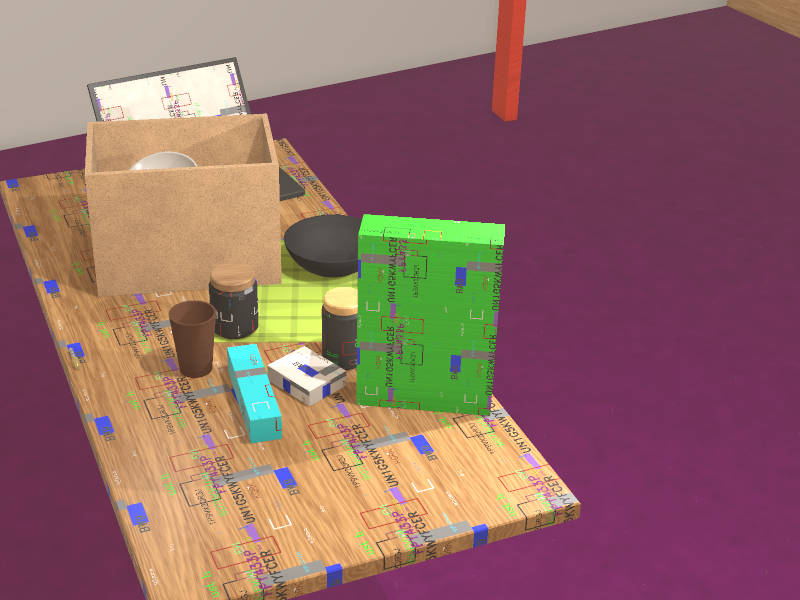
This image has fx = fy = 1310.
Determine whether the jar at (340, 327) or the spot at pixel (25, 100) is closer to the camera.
jar at (340, 327)
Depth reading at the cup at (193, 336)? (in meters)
1.91
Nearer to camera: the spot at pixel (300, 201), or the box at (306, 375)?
box at (306, 375)
